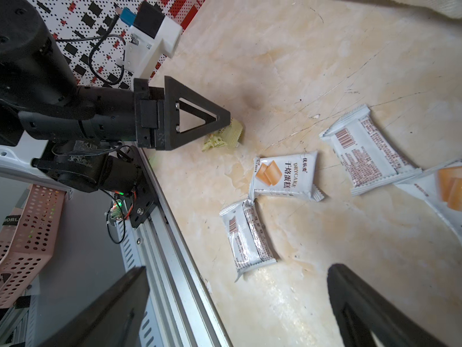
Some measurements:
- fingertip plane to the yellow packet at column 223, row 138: 22.0 cm
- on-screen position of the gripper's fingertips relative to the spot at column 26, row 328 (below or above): Above
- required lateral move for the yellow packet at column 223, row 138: Left
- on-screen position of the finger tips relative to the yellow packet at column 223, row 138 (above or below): Below
